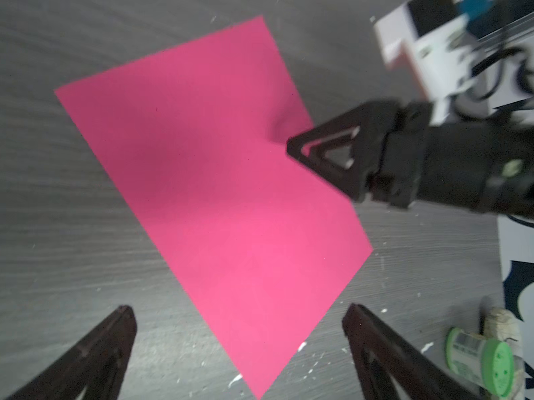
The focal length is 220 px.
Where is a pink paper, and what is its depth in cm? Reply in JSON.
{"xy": [185, 118], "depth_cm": 19.9}
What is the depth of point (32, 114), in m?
0.15
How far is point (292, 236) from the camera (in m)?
0.24
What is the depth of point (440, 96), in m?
0.15
